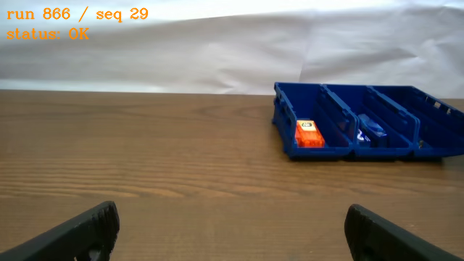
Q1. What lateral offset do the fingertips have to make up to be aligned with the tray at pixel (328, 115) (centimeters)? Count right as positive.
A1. 16.8

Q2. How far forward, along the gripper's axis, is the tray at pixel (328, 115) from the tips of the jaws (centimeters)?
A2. 34.8

